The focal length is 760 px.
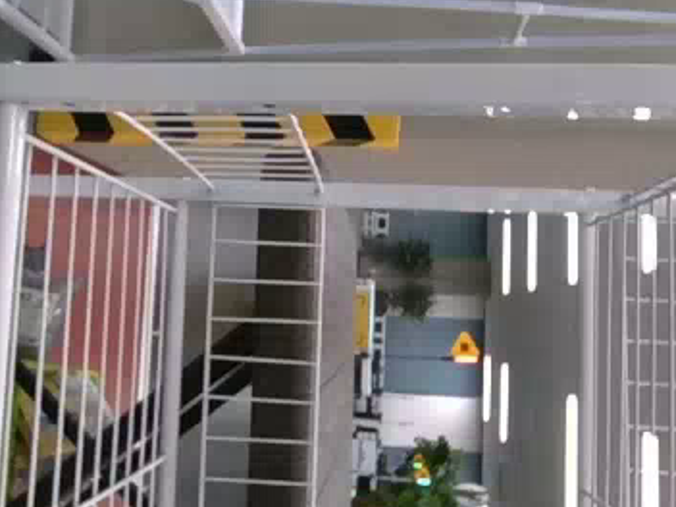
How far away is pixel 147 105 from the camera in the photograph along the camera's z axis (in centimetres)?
26.8

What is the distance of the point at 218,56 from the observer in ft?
5.167

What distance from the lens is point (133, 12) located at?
161.7 centimetres

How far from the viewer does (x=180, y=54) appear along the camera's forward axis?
1578 mm

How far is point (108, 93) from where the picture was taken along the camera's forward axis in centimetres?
26.7

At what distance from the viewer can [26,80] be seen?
0.269m

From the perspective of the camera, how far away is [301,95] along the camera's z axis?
0.264m

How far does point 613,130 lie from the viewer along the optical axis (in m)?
1.553
